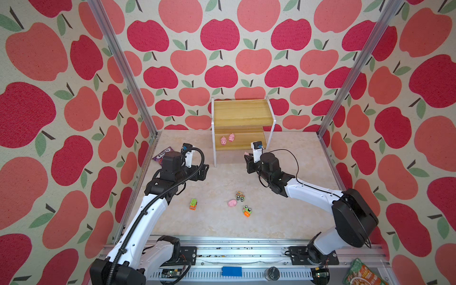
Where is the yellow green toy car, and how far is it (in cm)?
(239, 196), 90.3 cm
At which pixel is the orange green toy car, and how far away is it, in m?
(193, 205), 0.875 m
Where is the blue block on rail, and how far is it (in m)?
(226, 271), 0.703 m
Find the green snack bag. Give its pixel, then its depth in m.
(359, 273), 0.700 m
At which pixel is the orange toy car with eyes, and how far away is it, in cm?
(247, 211), 85.9 cm
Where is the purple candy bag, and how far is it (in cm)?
(159, 158), 106.2 cm
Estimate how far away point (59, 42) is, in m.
0.565
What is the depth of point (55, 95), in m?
0.548
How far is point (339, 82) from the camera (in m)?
0.981
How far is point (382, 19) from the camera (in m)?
0.740
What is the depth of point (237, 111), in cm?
86.4
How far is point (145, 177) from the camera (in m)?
1.019
